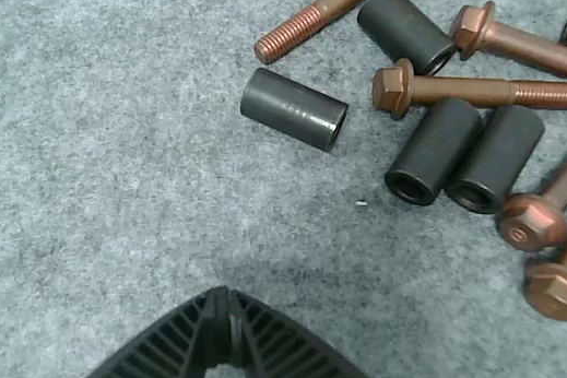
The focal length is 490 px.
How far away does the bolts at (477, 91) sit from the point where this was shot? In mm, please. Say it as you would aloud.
One hundred seventy millimetres
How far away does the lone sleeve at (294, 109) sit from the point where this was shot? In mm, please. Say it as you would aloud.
One hundred sixty-four millimetres
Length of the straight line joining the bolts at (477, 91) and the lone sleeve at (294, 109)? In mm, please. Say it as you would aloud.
Sixty-four millimetres
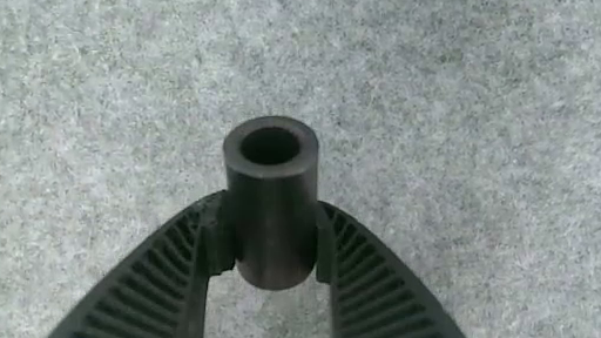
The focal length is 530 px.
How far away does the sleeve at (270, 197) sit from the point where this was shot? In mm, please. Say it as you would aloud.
One hundred twelve millimetres
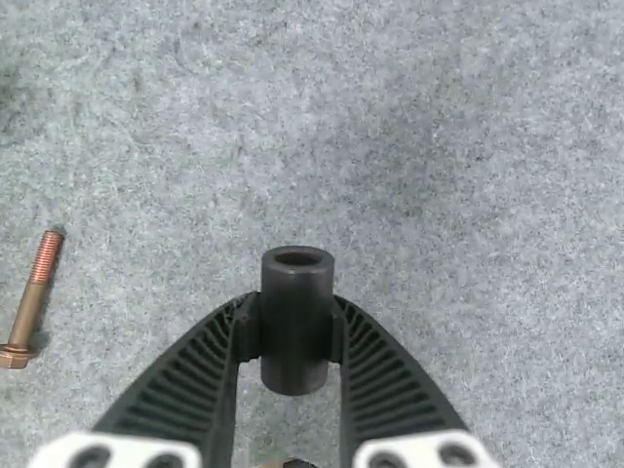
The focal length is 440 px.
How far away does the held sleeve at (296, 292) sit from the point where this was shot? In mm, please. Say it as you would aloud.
One hundred nineteen millimetres
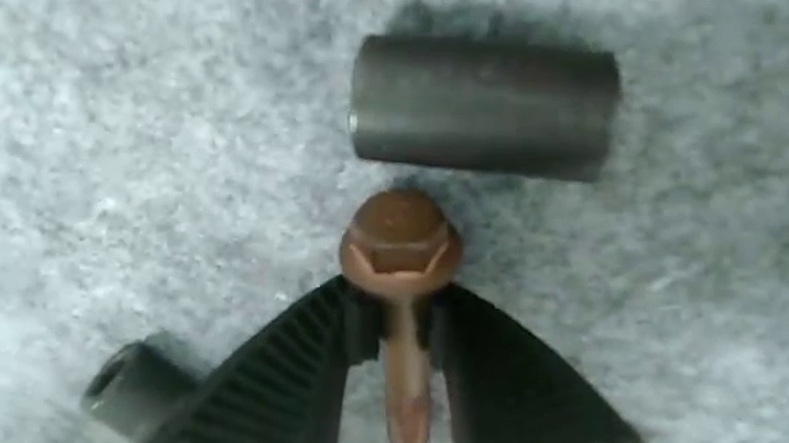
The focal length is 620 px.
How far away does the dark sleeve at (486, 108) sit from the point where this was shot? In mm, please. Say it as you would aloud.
Eighty-six millimetres
